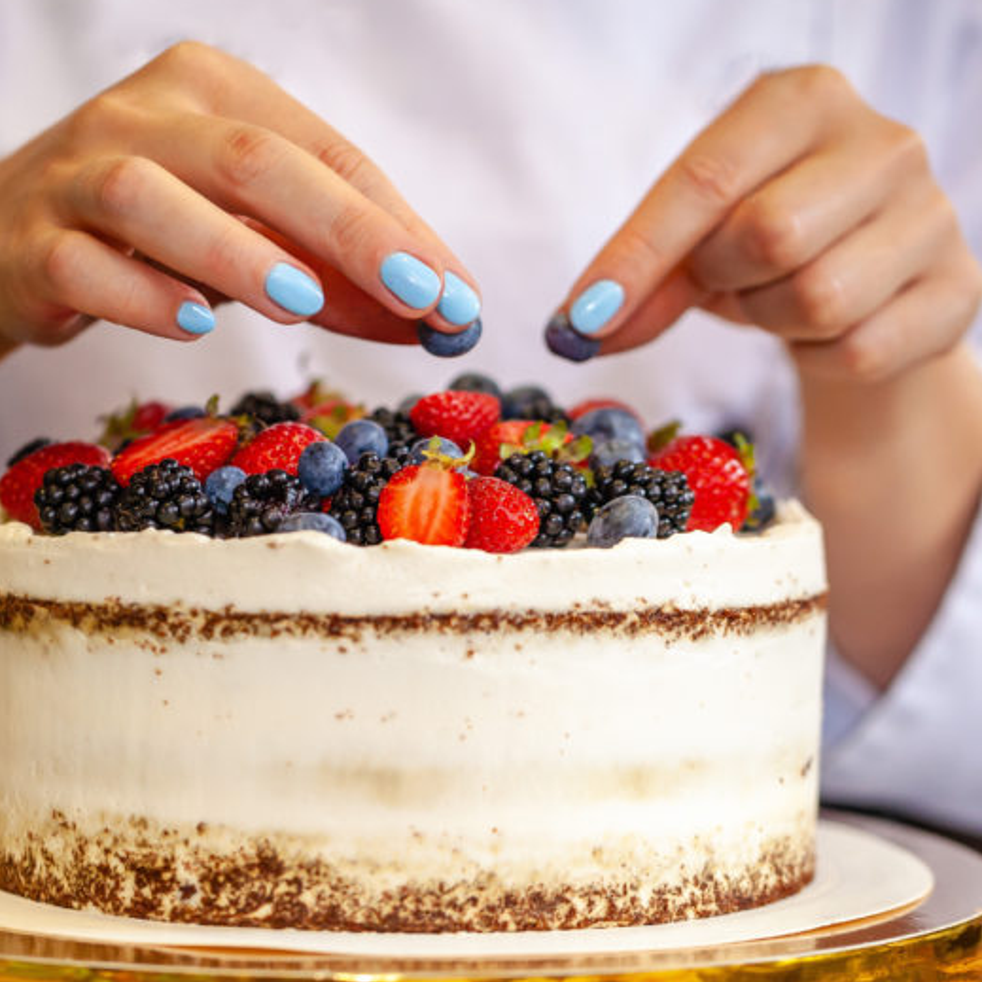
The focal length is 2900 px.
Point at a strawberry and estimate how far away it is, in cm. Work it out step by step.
Pixel: (180, 447)
Endpoints: (116, 462), (241, 434)
Size in the image = sqrt((241 - 116)^2 + (462 - 434)^2) = 128 px
Actual size: about 2.8 cm
Depth = focal length * actual size / size in the image = 2900 * 2.8 / 128 = 63.4 cm
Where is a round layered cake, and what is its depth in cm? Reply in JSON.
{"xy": [390, 725], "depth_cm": 58.4}
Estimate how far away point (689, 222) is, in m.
0.65
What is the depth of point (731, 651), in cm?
61.0
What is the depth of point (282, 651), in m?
0.59
